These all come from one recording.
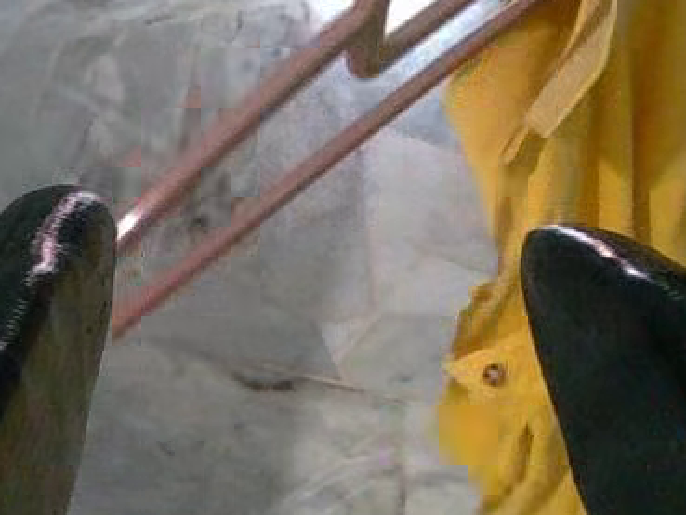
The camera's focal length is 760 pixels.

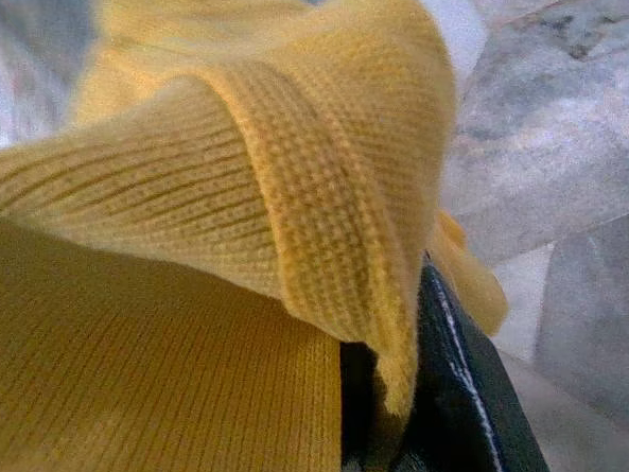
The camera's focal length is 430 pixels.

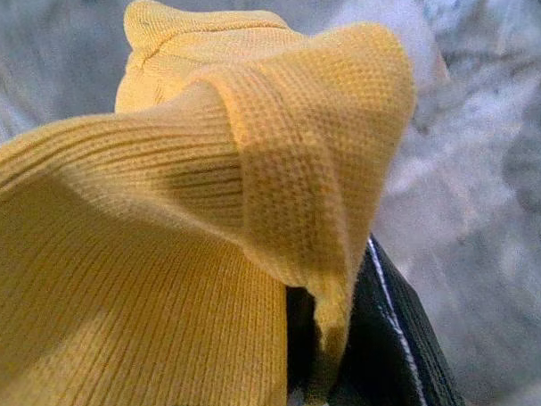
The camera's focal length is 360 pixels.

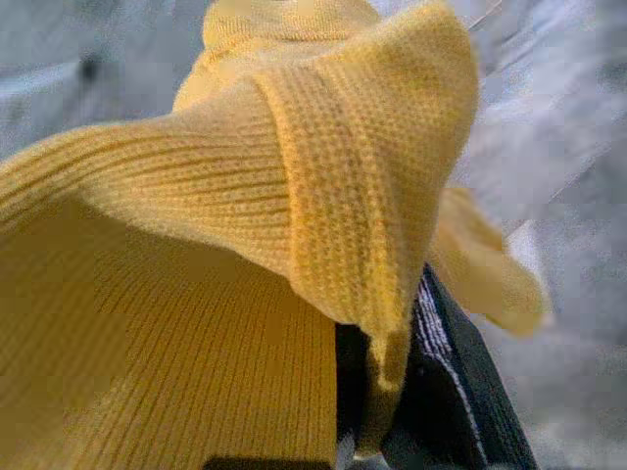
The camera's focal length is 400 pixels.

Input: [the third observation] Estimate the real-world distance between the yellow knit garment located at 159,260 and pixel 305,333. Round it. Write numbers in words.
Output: Three centimetres
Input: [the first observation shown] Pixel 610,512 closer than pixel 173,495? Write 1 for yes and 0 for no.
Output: 1
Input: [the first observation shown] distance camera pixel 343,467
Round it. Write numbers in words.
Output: Eighty-seven centimetres
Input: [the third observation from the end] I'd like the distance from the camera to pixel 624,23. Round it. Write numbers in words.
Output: Sixty-two centimetres
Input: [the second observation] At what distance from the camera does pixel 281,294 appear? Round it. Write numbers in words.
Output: Six centimetres
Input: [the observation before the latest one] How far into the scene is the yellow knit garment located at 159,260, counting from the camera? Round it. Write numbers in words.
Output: Seven centimetres
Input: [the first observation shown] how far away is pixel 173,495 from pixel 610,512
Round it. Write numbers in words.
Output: Eighty-four centimetres
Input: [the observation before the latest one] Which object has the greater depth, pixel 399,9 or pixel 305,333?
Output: Pixel 399,9
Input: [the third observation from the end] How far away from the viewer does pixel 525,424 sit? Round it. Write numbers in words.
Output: Six centimetres
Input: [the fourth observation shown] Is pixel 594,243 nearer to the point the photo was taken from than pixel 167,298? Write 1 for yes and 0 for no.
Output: 0
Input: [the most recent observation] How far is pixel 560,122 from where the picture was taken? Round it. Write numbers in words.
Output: Seventy-one centimetres
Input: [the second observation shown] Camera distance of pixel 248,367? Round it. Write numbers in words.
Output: Six centimetres
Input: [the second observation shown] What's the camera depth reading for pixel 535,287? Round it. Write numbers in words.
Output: Sixty-three centimetres
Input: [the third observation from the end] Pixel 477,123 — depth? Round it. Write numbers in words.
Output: Sixty-three centimetres
